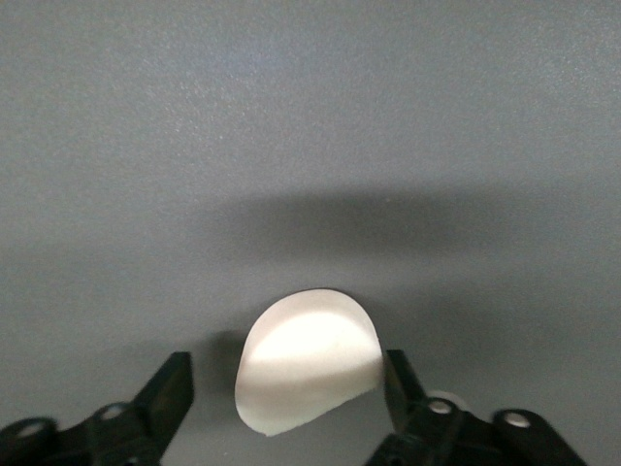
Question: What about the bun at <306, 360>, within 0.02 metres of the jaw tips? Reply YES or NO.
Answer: NO

